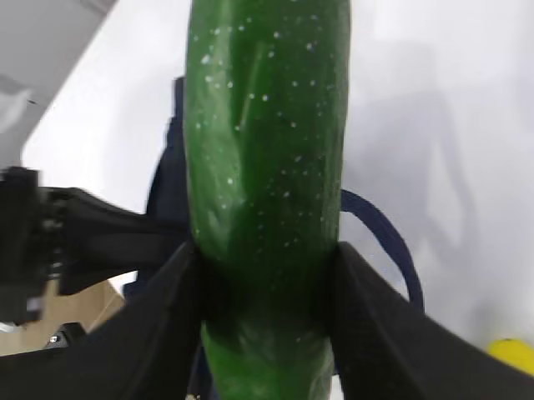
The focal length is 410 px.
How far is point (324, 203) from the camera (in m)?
0.105
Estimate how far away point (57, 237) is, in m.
0.221
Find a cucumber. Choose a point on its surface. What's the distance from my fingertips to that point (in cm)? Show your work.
Where the fingertips would meet: at (264, 270), depth ≈ 12.1 cm
Cucumber: at (268, 79), depth ≈ 9.2 cm
Forward = object depth - fingertip depth = 9.2 - 12.1 = -2.9 cm
Right of the fingertips ≈ 0.1 cm
Down from the fingertips ≈ -4.9 cm
Straight-line distance = √(forward² + right² + down²) = √((-2.9)² + 0.1² + (-4.9)²) = 5.7 cm
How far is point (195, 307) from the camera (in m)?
0.104
